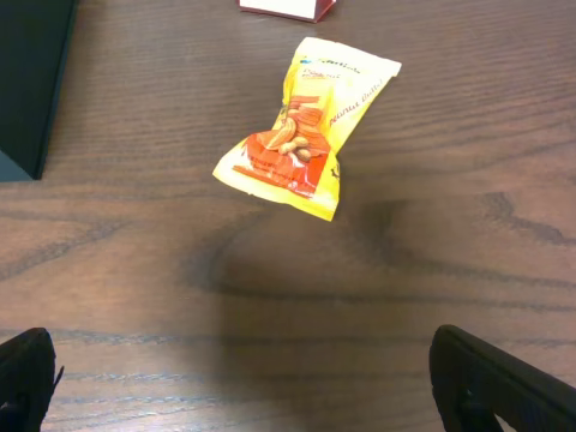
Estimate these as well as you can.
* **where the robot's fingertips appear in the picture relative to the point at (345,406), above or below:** above
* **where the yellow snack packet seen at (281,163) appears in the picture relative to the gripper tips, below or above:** above
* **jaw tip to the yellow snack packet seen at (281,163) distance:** 12.0 cm
